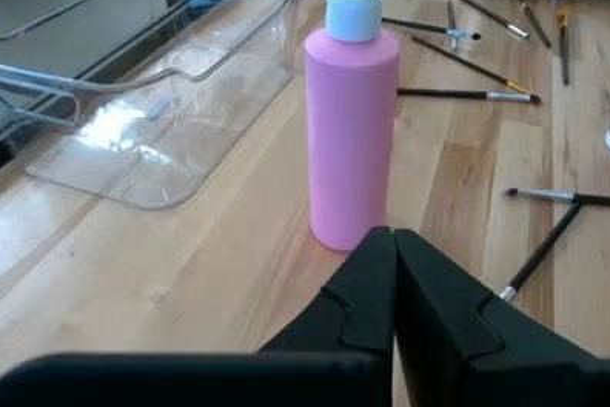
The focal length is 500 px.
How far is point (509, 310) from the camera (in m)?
0.069
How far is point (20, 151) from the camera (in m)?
0.381
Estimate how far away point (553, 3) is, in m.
0.655
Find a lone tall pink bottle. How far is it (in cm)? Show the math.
Pixel: (351, 121)
Opposite edges: (307, 115), (393, 113)
Apparent span = √((393 - 307)² + (115 - 113)²) = 86 px
Actual span ≈ 4.6 cm
Distance = focal length · actual span / apparent span = 500 · 4.6 / 86 = 26.7 cm
